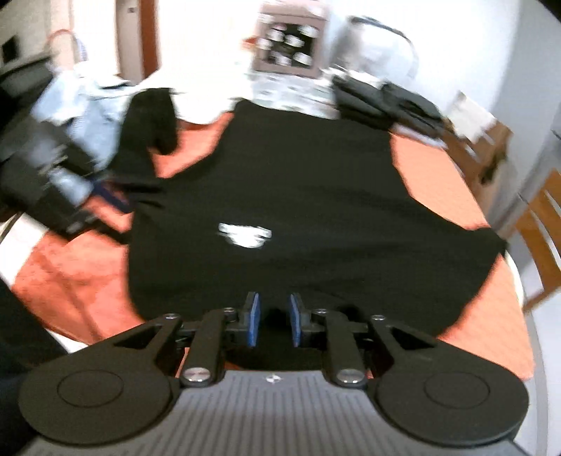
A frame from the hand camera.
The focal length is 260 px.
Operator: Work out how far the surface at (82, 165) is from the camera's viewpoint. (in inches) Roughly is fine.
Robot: 8 in.
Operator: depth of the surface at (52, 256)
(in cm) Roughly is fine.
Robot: 28 cm.
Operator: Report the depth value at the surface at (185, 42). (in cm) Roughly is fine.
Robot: 105 cm.
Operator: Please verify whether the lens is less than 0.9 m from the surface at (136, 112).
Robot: Yes.
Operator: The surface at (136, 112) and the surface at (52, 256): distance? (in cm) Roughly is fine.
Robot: 29 cm.
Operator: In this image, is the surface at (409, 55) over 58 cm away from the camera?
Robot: Yes.
